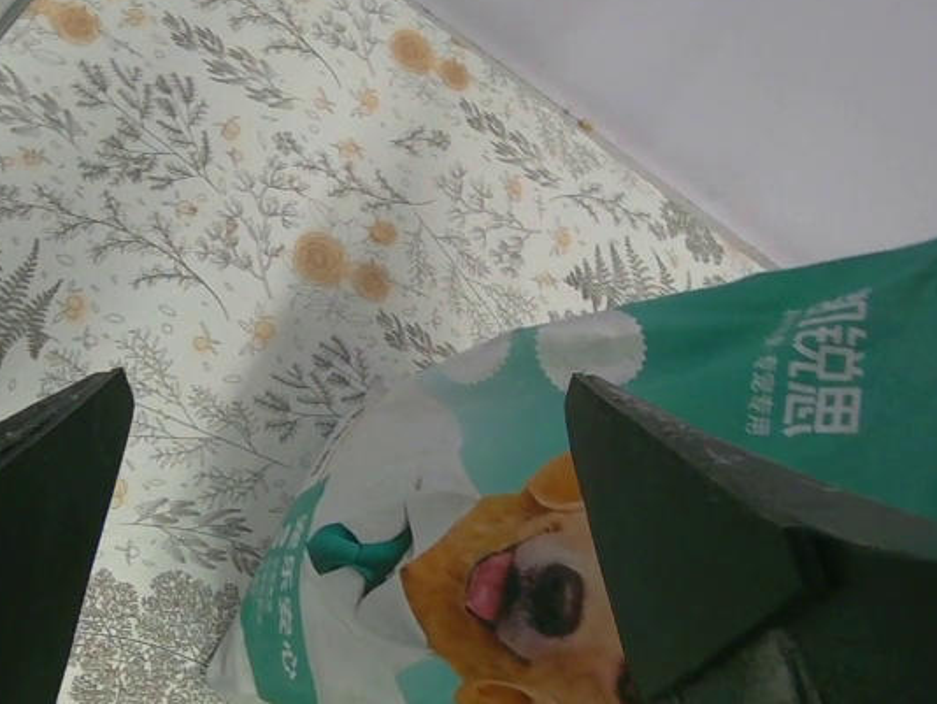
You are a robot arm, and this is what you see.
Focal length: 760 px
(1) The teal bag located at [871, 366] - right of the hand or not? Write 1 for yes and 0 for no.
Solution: 1
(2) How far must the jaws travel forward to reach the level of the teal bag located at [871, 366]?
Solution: 49 mm.
